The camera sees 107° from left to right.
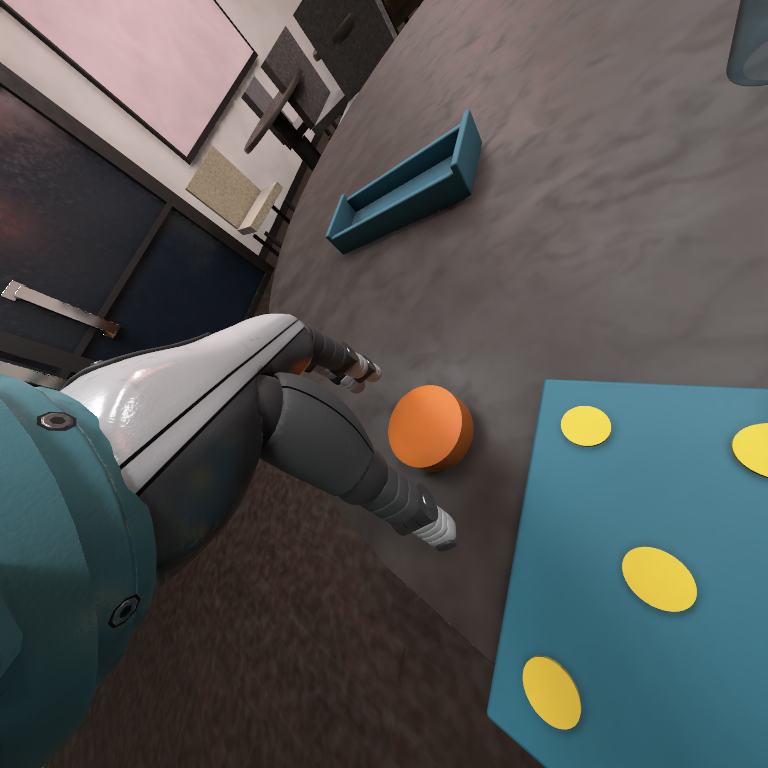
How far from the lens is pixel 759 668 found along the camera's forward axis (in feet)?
0.287

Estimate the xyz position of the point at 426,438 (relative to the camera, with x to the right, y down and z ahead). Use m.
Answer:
(0.027, 0.034, 0.176)

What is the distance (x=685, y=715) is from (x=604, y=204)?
25.0 cm

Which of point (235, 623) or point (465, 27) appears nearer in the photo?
point (465, 27)

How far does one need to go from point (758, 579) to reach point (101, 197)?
132.95 inches

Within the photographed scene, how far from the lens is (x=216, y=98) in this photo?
119.42 inches

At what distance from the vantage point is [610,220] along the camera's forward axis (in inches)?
7.02

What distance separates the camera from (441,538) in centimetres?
12.8

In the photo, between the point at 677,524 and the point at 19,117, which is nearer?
the point at 677,524

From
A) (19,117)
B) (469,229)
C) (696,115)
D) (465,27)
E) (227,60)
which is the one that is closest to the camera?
(696,115)

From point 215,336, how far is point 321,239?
449mm

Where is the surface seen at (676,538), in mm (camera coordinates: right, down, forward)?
(112, 59, 107)

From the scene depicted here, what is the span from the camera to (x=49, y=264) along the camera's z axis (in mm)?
1929

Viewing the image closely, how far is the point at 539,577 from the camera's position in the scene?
0.128 metres

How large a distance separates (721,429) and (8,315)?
3089mm

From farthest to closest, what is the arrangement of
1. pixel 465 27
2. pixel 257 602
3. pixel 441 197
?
1. pixel 257 602
2. pixel 465 27
3. pixel 441 197

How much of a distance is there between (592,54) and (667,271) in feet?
0.812

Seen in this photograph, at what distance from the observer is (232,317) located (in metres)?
2.819

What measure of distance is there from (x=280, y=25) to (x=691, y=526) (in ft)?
19.897

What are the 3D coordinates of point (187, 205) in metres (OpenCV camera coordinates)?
(-1.753, -1.592, 2.501)

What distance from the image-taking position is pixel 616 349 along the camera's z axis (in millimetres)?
150

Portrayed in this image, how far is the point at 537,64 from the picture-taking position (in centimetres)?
28.7

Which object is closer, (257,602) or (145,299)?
(257,602)
